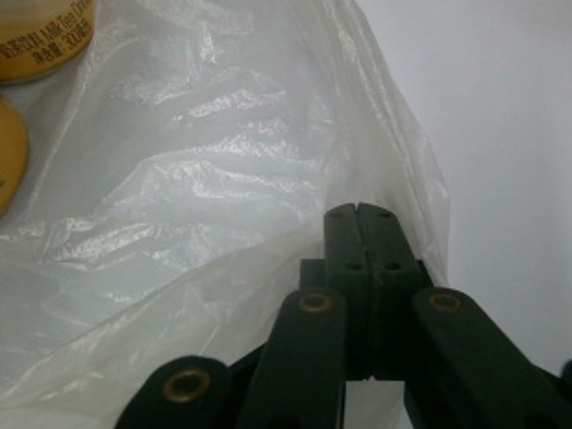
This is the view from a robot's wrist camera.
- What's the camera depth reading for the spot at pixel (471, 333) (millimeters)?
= 61
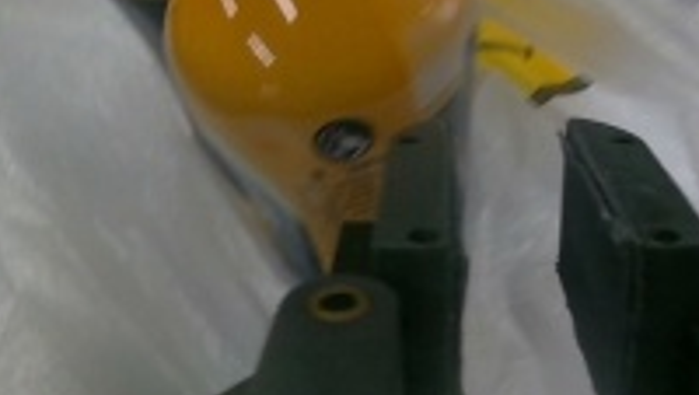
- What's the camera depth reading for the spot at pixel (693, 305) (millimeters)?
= 73
